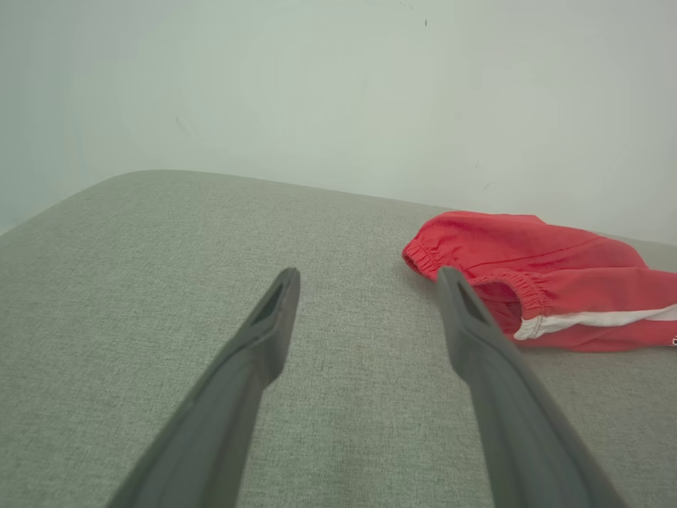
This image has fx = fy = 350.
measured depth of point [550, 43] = 55 centimetres
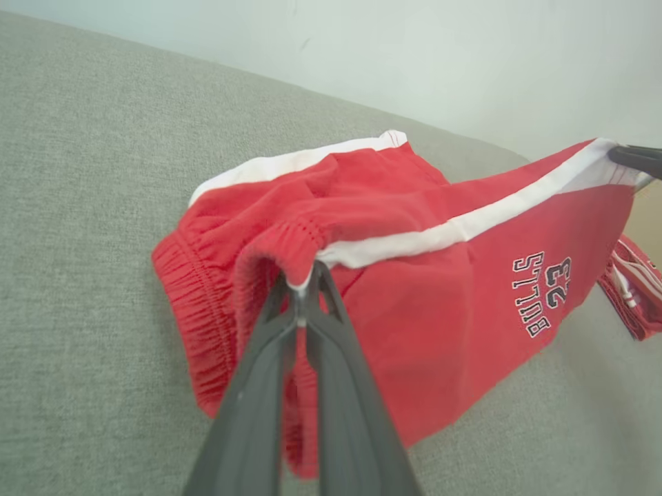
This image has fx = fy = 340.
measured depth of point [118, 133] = 21 centimetres
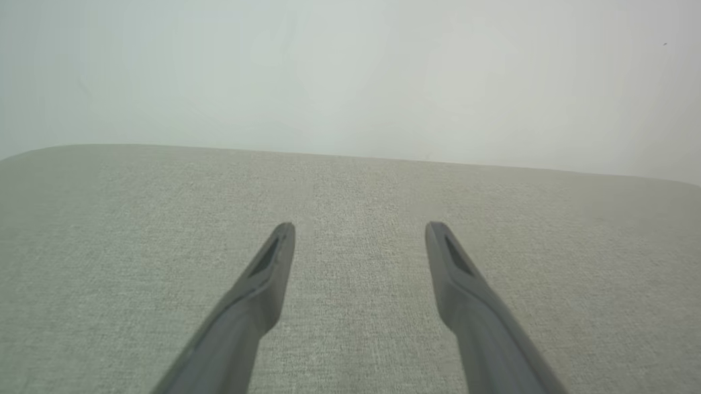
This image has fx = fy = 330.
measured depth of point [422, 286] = 22 centimetres
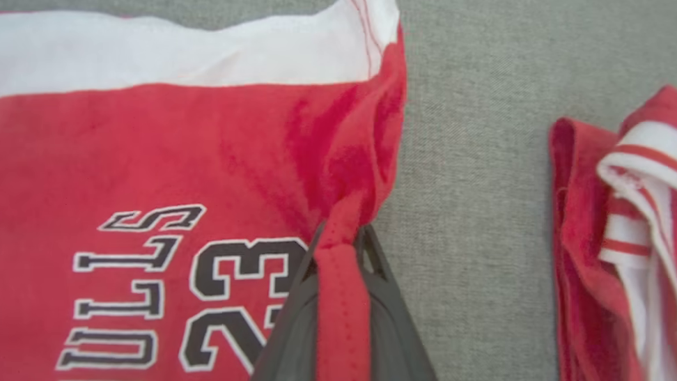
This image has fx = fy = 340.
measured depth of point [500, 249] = 13 centimetres
